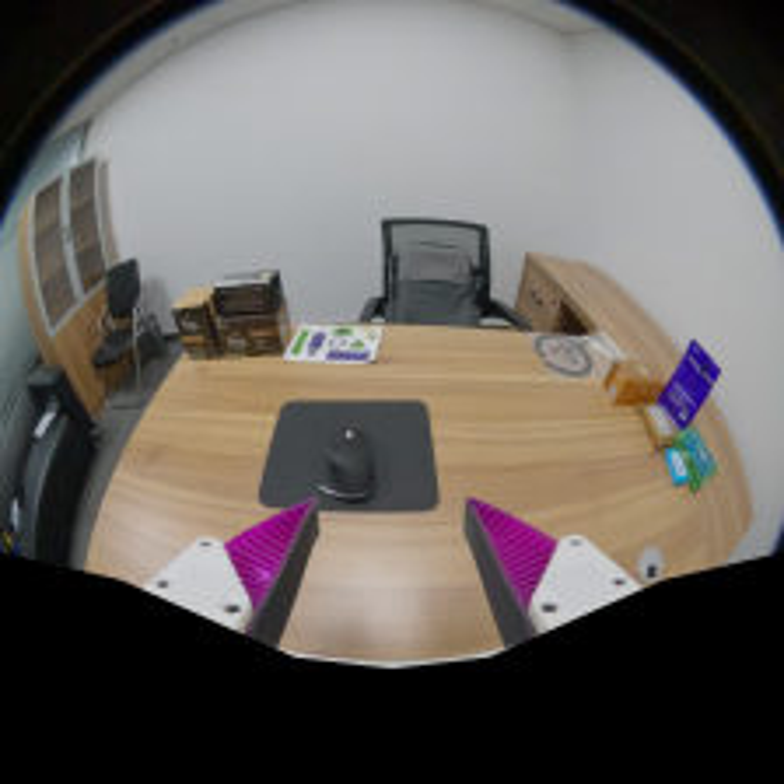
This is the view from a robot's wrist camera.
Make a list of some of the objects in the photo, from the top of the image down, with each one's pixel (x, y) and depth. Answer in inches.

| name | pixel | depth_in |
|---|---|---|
| black chair | [435, 271] | 39.6 |
| brown cardboard box | [194, 313] | 20.9 |
| brown cardboard box | [239, 334] | 23.1 |
| white and green paper | [316, 344] | 26.1 |
| brown cardboard box | [628, 383] | 19.5 |
| black mouse pad | [400, 432] | 19.2 |
| black computer mouse | [351, 474] | 15.6 |

